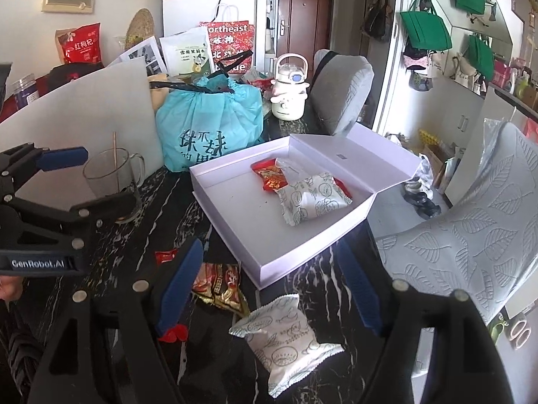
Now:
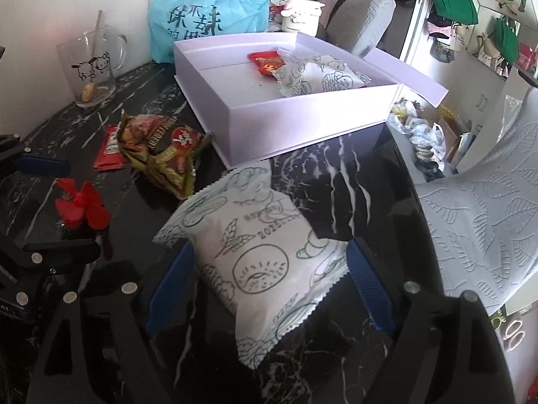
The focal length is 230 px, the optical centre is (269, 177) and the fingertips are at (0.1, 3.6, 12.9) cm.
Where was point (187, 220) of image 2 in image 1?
[250, 328]
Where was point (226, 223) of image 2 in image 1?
[271, 334]
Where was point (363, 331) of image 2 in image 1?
[348, 371]
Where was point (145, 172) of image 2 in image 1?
[210, 302]
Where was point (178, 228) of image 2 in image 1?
[245, 330]
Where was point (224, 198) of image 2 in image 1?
[271, 318]
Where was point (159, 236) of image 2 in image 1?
[234, 332]
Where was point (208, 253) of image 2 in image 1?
[260, 344]
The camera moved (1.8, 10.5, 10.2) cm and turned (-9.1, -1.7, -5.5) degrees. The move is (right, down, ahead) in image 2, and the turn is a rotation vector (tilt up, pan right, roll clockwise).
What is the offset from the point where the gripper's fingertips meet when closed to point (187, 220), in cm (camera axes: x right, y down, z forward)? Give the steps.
In image 1: (250, 328)
Lens distortion: too large to triangulate
Depth by eye ≈ 12.6 cm
Right of the camera ≈ -4.7 cm
Down from the camera ≈ 2.5 cm
Offset = (right, down, depth) - fingertips = (-4.7, 2.5, 12.6) - (0.1, 3.6, 12.9) = (-4.8, -1.1, -0.3) cm
Would closing now pinch that exact spot? maybe
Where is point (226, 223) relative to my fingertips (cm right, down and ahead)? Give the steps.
In image 1: (271, 334)
Lens distortion: too large to triangulate
Depth by eye ≈ 11.3 cm
Right of the camera = (x - centre x) · depth / focal length = (226 - 269) · 11.3 / 230 = -2.1 cm
Down from the camera = (y - centre y) · depth / focal length = (223 - 177) · 11.3 / 230 = 2.3 cm
Offset = (right, down, depth) - fingertips = (-2.1, 2.3, 11.3) - (0.1, 3.6, 12.9) = (-2.2, -1.3, -1.6) cm
Would closing now pinch that exact spot? maybe
